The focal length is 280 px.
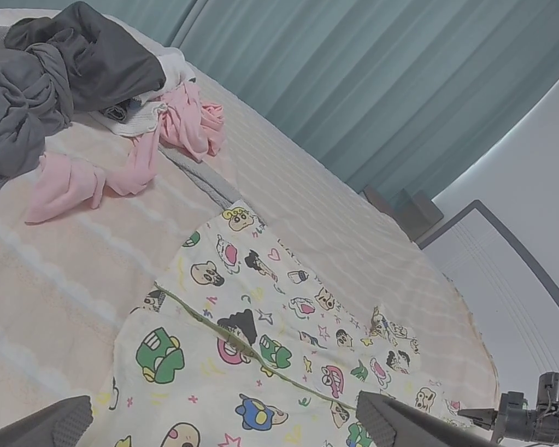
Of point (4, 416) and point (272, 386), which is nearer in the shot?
point (4, 416)

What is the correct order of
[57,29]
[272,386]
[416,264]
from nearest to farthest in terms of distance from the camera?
1. [272,386]
2. [57,29]
3. [416,264]

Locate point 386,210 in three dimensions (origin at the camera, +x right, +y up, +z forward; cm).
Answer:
(65.6, 8.6, 172.8)

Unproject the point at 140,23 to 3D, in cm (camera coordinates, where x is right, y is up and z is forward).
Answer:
(-67.7, 109.9, 123.3)

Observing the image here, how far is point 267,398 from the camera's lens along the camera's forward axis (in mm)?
256

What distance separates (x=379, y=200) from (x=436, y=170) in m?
0.43

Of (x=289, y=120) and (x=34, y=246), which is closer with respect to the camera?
(x=34, y=246)

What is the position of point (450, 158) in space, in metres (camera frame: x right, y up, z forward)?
(1.075, 0.421, 1.679)

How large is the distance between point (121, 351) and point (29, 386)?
75 millimetres

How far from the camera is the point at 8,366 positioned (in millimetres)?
121

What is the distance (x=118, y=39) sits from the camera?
1.173 ft

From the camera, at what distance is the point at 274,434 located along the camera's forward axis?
23.1 centimetres

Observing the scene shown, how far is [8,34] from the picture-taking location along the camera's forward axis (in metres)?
0.27

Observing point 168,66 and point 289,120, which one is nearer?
point 168,66

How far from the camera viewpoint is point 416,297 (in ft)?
2.69

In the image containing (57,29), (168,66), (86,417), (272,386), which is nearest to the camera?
(86,417)

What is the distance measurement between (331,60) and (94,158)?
54.47 inches

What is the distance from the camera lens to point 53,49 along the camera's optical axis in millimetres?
269

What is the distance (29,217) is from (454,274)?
1566 millimetres

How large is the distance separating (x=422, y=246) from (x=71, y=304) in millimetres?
1695

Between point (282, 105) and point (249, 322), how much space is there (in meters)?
1.41

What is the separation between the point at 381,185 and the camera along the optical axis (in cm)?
180.7

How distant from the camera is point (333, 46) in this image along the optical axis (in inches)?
52.67
